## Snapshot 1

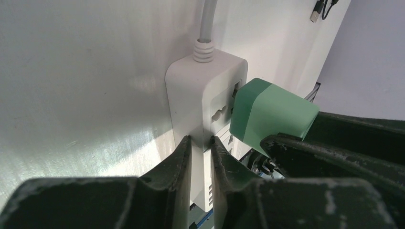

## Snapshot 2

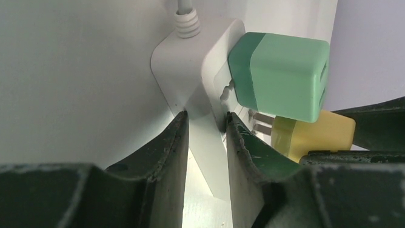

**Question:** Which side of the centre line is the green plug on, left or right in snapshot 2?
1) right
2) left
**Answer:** 1

